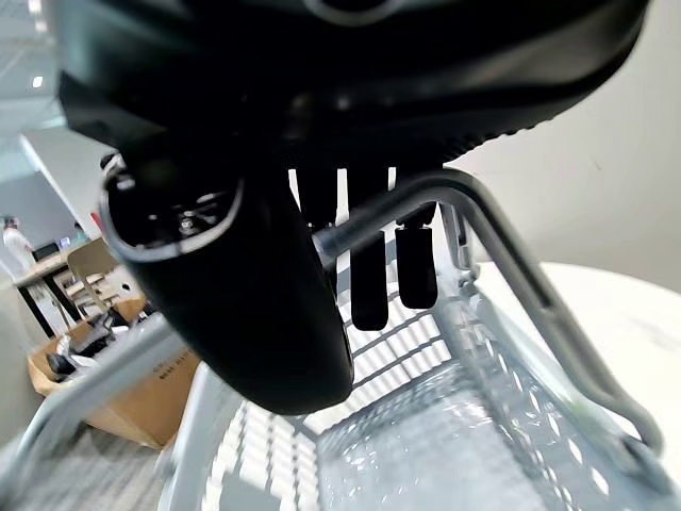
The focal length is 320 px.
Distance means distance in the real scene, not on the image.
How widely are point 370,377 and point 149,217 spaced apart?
39.4cm

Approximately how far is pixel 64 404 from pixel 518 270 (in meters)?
0.17

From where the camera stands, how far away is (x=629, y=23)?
2.01 inches

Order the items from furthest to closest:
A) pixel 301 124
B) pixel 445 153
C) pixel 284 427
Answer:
pixel 284 427 → pixel 445 153 → pixel 301 124

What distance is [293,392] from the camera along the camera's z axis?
0.07 m

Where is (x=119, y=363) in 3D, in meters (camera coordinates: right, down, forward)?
(-0.075, 0.034, 0.110)

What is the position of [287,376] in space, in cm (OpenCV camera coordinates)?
(-1.1, 2.4, 6.9)

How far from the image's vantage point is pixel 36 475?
0.429 ft

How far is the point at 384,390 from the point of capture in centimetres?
41.1

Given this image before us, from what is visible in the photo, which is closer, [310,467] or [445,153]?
[445,153]

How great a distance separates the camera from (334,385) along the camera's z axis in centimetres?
7.7

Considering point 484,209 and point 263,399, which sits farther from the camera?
point 484,209

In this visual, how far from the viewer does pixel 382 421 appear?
0.39 metres

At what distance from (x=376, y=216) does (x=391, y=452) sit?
0.35m

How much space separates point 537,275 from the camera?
0.375 ft

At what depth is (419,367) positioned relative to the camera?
394mm

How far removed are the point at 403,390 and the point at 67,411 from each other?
0.36 metres

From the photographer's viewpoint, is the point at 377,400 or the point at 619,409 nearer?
the point at 619,409

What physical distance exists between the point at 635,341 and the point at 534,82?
1.784 ft

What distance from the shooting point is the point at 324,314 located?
0.222ft

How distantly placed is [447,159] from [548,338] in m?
0.08

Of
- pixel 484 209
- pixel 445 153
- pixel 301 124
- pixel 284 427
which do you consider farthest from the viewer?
pixel 284 427

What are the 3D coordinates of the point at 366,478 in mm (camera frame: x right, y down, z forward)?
(30, 234, 350)
